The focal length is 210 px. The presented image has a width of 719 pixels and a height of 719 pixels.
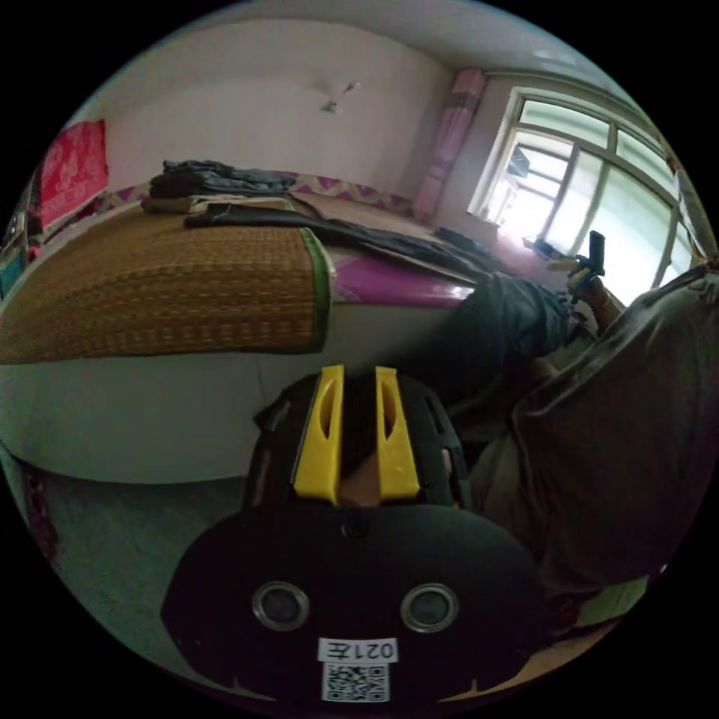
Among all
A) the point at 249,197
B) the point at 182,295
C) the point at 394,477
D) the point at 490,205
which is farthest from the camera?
the point at 490,205

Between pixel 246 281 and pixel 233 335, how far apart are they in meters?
0.04

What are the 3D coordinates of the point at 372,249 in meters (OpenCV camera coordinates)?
(0.019, -0.196, 0.325)

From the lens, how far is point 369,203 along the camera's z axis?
1.89 metres

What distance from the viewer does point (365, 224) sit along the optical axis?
21.86 inches

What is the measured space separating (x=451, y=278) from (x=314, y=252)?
26.2cm

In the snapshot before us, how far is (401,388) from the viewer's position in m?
0.10

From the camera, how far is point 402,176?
1738 mm

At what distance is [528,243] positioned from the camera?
1.19 metres

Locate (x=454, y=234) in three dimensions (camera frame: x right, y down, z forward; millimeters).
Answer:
(475, -671, 907)

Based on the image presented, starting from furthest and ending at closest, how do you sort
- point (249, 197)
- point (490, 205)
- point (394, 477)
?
1. point (490, 205)
2. point (249, 197)
3. point (394, 477)

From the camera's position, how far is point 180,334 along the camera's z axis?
0.13 metres

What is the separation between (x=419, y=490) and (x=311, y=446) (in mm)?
41

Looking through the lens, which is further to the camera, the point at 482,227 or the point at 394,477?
the point at 482,227

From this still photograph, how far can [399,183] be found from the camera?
1.80m

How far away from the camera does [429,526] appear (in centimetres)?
4.5

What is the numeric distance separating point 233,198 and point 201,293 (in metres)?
0.50

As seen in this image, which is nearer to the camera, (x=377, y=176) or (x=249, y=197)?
(x=249, y=197)

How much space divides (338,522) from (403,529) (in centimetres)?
1.7

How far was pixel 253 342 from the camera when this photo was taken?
0.16 metres

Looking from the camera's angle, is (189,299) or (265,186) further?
(265,186)

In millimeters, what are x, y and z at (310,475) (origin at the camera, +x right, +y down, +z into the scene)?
(-17, 36, 64)

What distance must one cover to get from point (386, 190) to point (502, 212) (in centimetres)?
122.3
